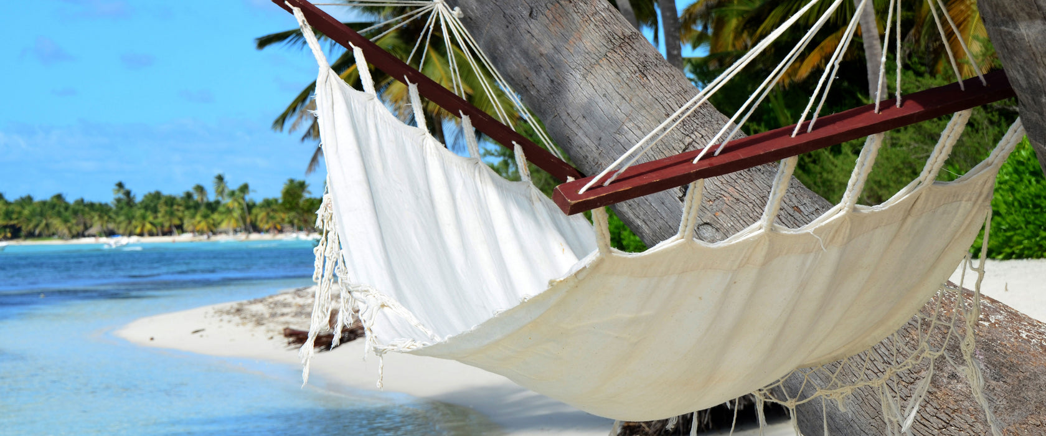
I need the width of the fabric loop @ column 862, row 170. Give it in meters. Digits only.

0.03

